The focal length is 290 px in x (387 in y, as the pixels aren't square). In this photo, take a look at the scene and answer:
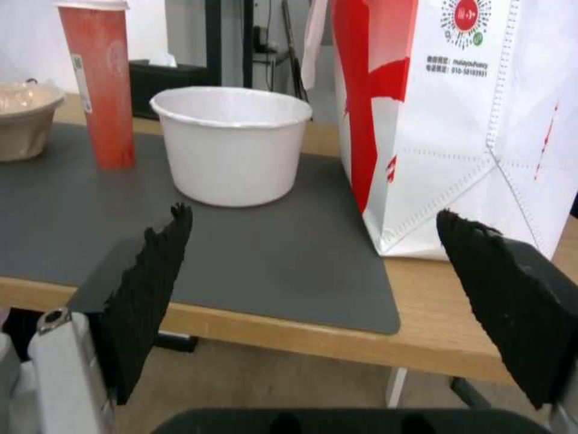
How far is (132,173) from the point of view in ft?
1.496

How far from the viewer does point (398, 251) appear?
33.8cm

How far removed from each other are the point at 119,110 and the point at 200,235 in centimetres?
23.1

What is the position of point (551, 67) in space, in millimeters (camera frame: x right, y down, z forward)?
(250, -107, 277)

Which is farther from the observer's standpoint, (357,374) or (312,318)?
(357,374)

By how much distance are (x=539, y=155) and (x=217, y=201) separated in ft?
1.204

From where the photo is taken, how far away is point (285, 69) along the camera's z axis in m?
2.959

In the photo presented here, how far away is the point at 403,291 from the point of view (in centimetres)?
30.4

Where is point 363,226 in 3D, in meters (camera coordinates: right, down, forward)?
(0.099, 0.010, 0.395)

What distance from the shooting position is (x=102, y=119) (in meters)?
0.432

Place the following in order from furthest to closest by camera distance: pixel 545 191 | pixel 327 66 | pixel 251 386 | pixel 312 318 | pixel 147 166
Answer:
pixel 327 66 → pixel 251 386 → pixel 147 166 → pixel 545 191 → pixel 312 318

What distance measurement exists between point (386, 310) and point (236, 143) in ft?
0.715

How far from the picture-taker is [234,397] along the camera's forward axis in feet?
3.616

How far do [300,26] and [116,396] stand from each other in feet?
10.679

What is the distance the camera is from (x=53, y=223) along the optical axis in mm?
330

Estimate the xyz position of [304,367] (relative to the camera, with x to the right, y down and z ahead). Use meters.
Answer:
(0.064, 0.487, 1.248)

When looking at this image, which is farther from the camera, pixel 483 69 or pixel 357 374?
pixel 357 374

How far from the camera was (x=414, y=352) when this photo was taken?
259 mm

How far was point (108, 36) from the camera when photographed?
402 millimetres

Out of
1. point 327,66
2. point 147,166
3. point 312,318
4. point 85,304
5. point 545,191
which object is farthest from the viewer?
point 327,66

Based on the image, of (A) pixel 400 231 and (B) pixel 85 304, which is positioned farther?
(A) pixel 400 231

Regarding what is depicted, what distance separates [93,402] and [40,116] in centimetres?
53.7

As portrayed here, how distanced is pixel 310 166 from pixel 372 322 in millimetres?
324
